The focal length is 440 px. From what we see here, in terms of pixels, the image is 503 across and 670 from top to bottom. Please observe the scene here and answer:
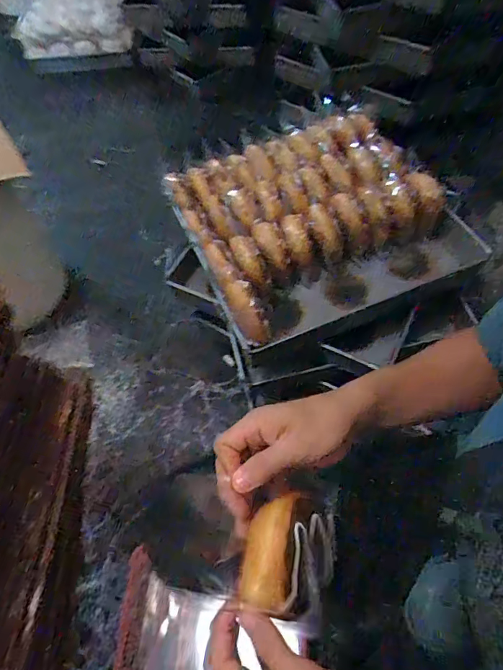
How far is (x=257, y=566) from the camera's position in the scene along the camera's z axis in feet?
1.027

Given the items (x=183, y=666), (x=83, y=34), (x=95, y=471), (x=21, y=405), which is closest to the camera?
(x=21, y=405)

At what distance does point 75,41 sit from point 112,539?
157.7 cm

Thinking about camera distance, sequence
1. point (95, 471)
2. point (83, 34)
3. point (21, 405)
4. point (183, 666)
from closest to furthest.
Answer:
point (21, 405)
point (183, 666)
point (95, 471)
point (83, 34)

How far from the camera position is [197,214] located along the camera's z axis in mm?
689

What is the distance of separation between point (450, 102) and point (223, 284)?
604 mm

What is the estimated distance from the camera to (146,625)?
2.281ft

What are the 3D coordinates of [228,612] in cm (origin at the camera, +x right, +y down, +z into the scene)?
(-1.6, 19.4, 30.5)

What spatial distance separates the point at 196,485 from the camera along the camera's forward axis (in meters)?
0.832

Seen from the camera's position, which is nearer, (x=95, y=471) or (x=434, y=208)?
(x=434, y=208)

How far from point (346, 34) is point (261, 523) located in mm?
656

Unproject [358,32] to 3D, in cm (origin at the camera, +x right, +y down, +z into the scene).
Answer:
(15.2, -43.0, 61.6)

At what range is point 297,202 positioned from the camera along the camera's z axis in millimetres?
697

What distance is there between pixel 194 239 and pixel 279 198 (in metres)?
0.151

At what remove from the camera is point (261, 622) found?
29.9 cm

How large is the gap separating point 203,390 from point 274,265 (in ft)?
1.124

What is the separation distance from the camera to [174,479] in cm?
83.4

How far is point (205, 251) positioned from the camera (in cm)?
67.9

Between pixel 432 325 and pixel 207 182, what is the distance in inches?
17.22

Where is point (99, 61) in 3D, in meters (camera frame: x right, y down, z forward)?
(-0.552, -0.990, 1.568)

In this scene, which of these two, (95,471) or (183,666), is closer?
(183,666)

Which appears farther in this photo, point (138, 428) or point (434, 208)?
point (138, 428)

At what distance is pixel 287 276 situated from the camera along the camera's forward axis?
2.218 ft
